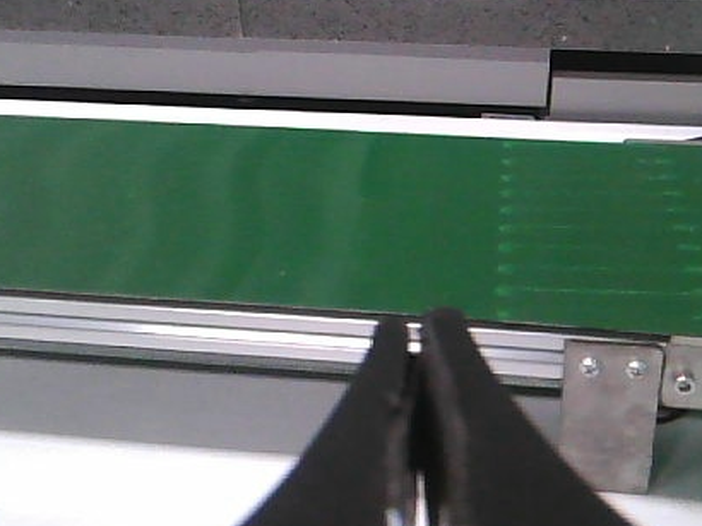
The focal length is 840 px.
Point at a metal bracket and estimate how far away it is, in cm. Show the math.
Position in the image: (612, 377)
Edge pixels: (561, 413), (655, 420)
Size in pixels = √((655 - 561)² + (420 - 413)²) = 94 px
True size ≈ 3.3 cm
Distance from the camera = focal length · true size / size in pixels = 840 · 3.3 / 94 = 29.5 cm
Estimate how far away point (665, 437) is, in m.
0.345
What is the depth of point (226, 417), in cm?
36.1
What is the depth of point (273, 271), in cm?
33.2
